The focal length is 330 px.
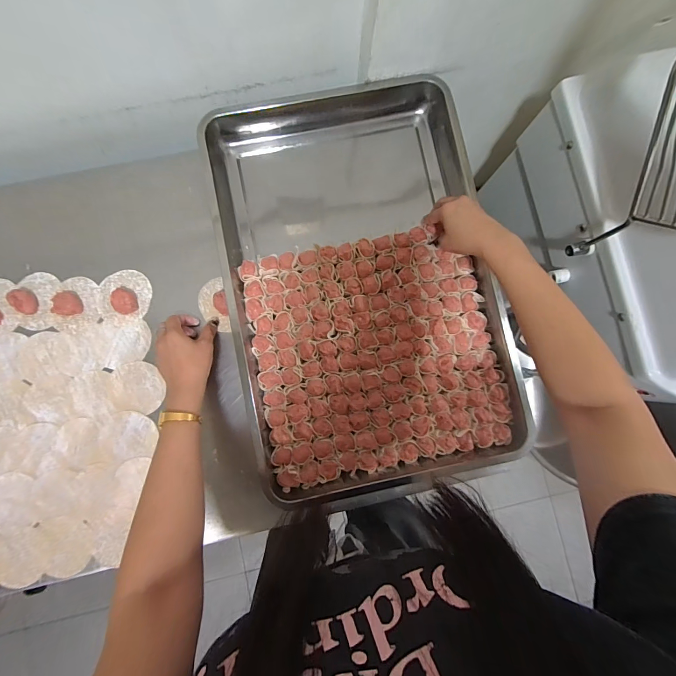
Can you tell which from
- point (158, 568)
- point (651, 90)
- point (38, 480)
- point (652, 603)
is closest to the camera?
point (652, 603)

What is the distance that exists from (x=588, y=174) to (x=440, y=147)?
0.708ft

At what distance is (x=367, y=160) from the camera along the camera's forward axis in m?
0.779

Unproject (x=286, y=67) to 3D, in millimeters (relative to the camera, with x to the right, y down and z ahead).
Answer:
(-76, -403, 499)

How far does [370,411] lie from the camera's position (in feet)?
1.623

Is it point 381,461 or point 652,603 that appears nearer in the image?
point 652,603

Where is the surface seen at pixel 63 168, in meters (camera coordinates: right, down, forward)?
(-0.431, -0.265, 0.525)

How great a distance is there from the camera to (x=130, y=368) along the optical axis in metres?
0.510

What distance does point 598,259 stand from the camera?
0.498m

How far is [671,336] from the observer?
1.475 ft

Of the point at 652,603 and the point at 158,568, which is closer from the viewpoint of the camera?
the point at 652,603

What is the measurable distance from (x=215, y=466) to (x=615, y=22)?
891 mm

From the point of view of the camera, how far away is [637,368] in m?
0.469

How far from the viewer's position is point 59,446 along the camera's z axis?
1.630 feet

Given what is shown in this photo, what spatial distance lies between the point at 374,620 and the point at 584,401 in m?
0.260

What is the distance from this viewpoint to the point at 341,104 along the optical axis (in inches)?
22.00

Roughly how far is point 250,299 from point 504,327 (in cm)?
37.5

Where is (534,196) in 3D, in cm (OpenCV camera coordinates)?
(35.5, -25.5, 60.5)

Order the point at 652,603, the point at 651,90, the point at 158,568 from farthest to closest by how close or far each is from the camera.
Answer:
the point at 651,90
the point at 158,568
the point at 652,603

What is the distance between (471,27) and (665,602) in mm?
640

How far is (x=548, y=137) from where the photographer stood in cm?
54.0

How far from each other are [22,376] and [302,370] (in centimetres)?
42.2

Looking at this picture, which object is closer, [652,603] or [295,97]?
[652,603]
